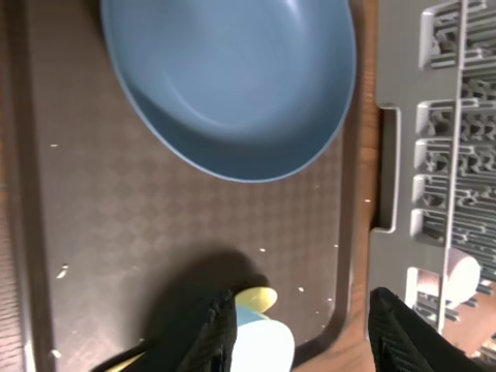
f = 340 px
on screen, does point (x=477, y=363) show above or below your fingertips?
Below.

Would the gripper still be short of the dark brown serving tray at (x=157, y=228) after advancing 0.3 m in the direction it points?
No

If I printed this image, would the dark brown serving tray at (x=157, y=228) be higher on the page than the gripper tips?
Yes.

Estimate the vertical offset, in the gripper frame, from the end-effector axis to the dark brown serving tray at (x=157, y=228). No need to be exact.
0.07 m down.

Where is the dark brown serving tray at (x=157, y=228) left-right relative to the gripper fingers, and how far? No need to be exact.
0.11 m left.

